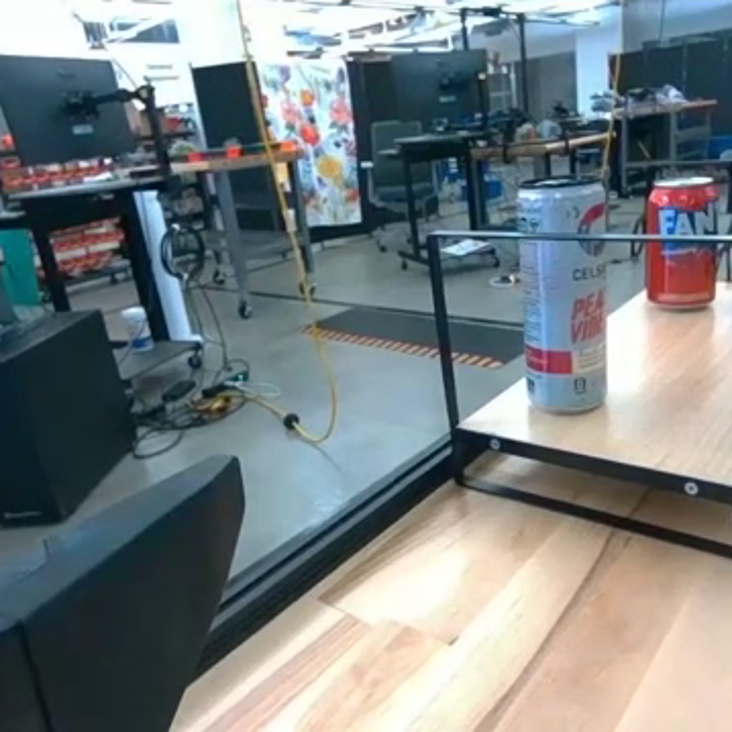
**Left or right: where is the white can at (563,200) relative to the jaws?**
right

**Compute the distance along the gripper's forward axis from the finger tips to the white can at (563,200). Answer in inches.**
12.8

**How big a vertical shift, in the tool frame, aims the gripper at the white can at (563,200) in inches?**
up by 0.6

